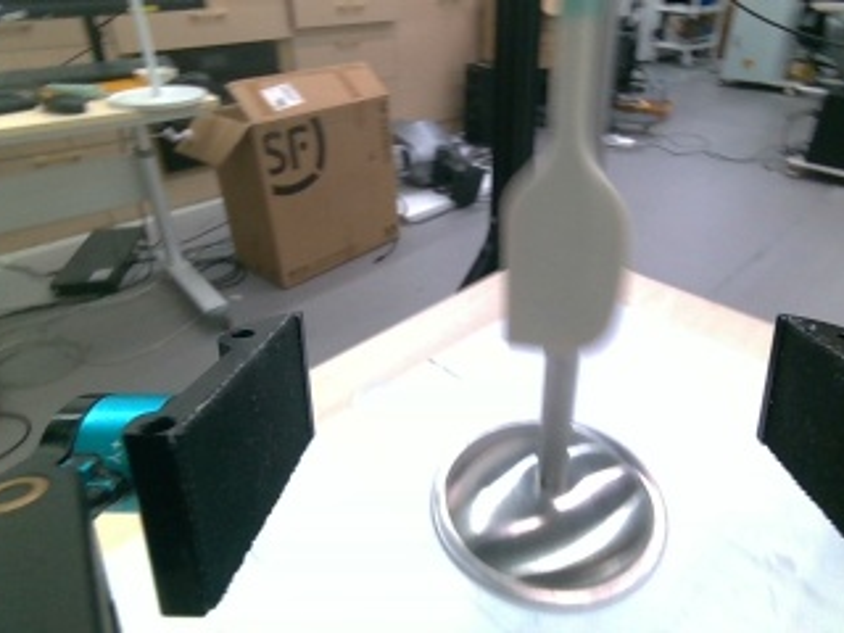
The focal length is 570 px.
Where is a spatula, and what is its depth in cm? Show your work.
Position in the image: (563, 222)
Edges: (505, 247), (626, 247)
Span in the image = 626 - 505 = 121 px
True span ≈ 4.6 cm
Depth = focal length × true span / span in the image = 570 × 4.6 / 121 = 21.7 cm
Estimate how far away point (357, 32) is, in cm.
271.7
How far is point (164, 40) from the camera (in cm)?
216.5
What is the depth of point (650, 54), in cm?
521.0
